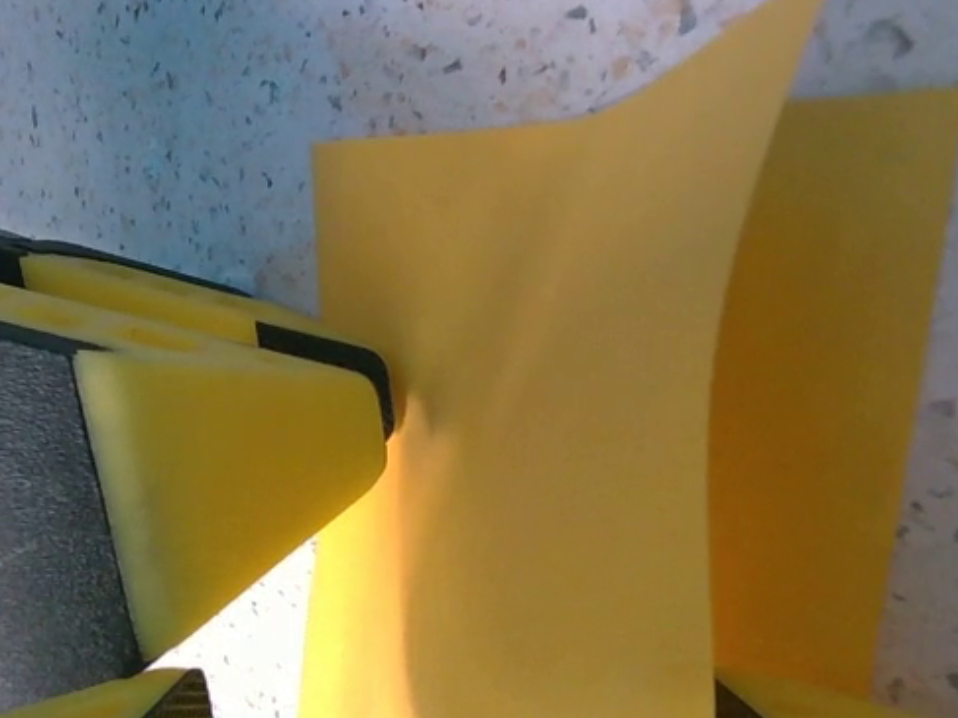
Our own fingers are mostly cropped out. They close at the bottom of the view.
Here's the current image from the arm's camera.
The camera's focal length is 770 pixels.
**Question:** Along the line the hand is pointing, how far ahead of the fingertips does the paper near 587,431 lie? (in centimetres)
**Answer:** 1.8 centimetres

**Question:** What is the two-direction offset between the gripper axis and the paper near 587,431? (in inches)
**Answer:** right by 0.7 inches and up by 1.1 inches

